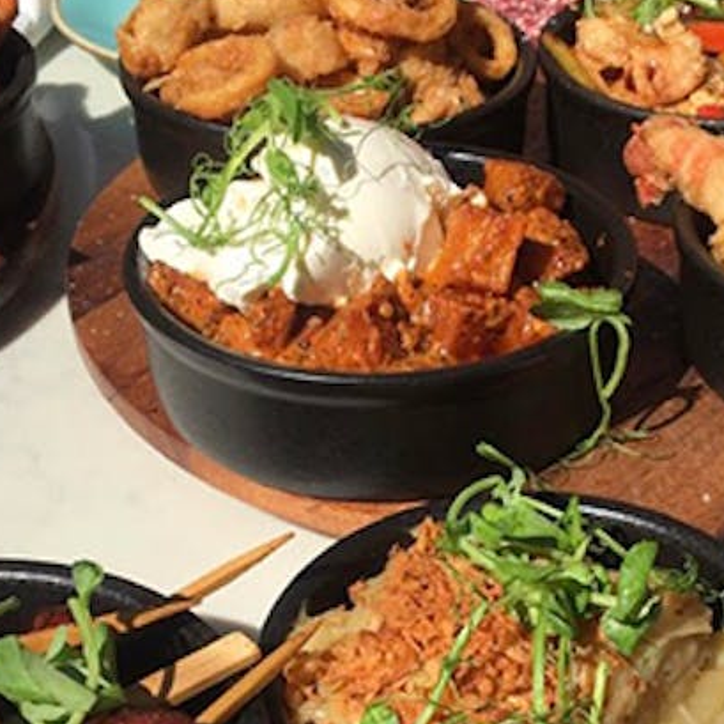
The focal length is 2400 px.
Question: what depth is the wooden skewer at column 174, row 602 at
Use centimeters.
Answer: 62 centimeters

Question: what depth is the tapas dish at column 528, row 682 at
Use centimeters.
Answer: 61 centimeters

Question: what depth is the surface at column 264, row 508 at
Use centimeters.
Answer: 76 centimeters

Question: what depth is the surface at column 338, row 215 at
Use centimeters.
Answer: 78 centimeters

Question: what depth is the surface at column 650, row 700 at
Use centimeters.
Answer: 62 centimeters

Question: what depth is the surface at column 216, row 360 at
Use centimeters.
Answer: 73 centimeters

